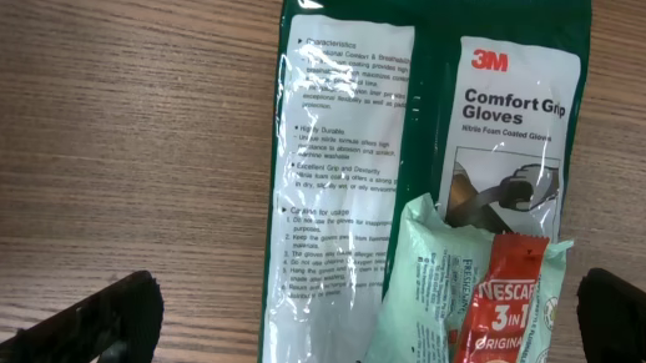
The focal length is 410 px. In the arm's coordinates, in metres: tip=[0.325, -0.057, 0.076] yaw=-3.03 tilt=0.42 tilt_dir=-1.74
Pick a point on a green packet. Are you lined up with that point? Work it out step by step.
Green packet: at (437, 23)
Where the gripper would land: (348, 223)
Error right in the image ~ 0.038 m
Error up in the image ~ 0.084 m
Image right, in the arm's axes = (cos(yaw), sin(yaw)) = (cos(-3.03), sin(-3.03)) = (-0.994, -0.111)
Image up, in the arm's axes = (-sin(yaw), cos(yaw)) = (0.111, -0.994)
Move = error right * image right + error up * image up = 0.038 * (-0.994, -0.111) + 0.084 * (0.111, -0.994) = (-0.028, -0.088) m
Goal = tip + move = (0.325, -0.057) + (-0.028, -0.088) = (0.297, -0.145) m
Length of the move = sqrt((-0.028)**2 + (-0.088)**2) = 0.092 m
Lined up (within 0.02 m)? 0.092 >= 0.02, so no
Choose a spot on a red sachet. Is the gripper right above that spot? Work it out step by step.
Red sachet: at (494, 324)
Where the gripper would land: (348, 223)
Error right in the image ~ 0.046 m
Error up in the image ~ -0.024 m
Image right, in the arm's axes = (cos(yaw), sin(yaw)) = (cos(-3.03), sin(-3.03)) = (-0.994, -0.111)
Image up, in the arm's axes = (-sin(yaw), cos(yaw)) = (0.111, -0.994)
Move = error right * image right + error up * image up = 0.046 * (-0.994, -0.111) + (-0.024) * (0.111, -0.994) = (-0.048, 0.019) m
Goal = tip + move = (0.325, -0.057) + (-0.048, 0.019) = (0.277, -0.038) m
Length of the move = sqrt((-0.048)**2 + 0.019**2) = 0.052 m
Lined up (within 0.02 m)? 0.052 >= 0.02, so no
